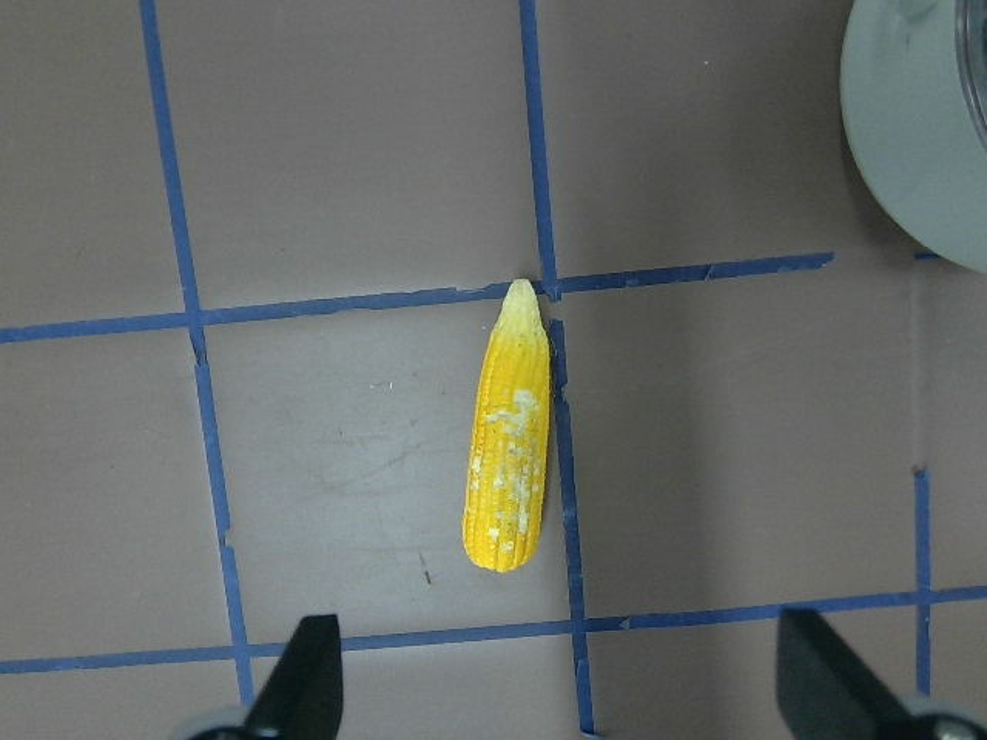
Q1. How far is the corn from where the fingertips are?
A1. 28.4 centimeters

